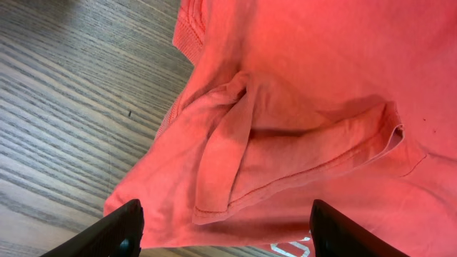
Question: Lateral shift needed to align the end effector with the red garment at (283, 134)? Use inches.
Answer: 1.7 in right, approximately.

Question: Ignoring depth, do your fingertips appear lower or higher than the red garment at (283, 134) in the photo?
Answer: The fingertips are lower in the photo.

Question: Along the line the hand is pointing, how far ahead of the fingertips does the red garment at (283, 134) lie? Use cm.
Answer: 9.4 cm forward.

